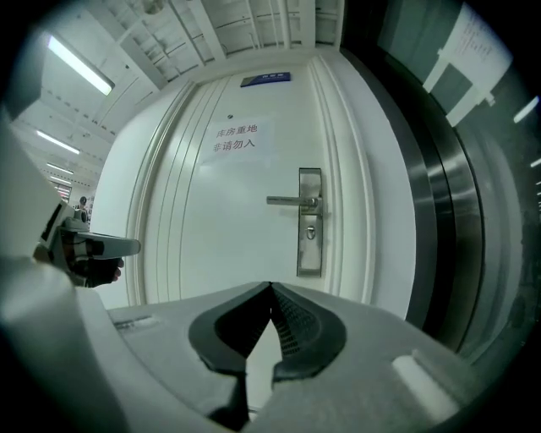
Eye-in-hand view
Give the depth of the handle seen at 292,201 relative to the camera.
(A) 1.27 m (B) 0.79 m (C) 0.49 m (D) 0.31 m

D

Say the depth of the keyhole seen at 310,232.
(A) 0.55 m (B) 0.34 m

B

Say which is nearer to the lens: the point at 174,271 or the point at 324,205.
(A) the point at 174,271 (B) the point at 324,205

B

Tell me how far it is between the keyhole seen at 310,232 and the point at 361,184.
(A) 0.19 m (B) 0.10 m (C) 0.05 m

A

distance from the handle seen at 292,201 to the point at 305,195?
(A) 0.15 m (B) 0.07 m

B

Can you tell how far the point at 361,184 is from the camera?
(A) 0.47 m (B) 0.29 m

B

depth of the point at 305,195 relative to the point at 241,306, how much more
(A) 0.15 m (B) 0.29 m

B

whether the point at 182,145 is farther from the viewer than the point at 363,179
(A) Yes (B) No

A

